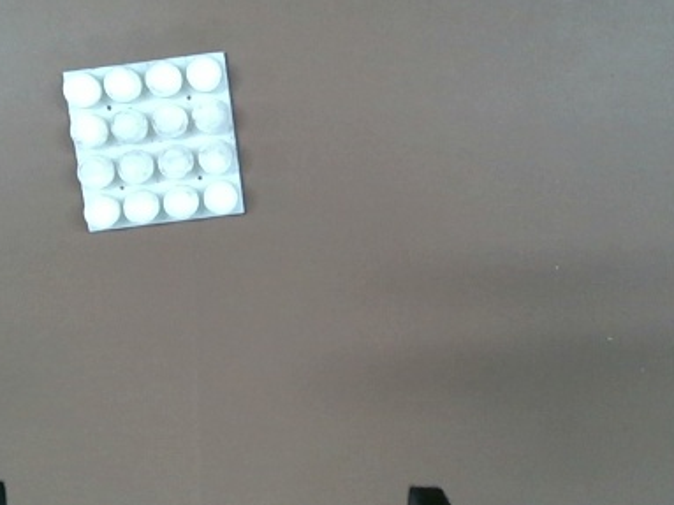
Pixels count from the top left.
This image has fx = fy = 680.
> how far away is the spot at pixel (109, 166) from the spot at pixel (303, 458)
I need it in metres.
0.298
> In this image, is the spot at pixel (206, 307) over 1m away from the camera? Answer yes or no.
No
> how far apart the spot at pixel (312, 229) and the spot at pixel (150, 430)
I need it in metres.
0.223
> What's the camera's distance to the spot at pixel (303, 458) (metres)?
0.593
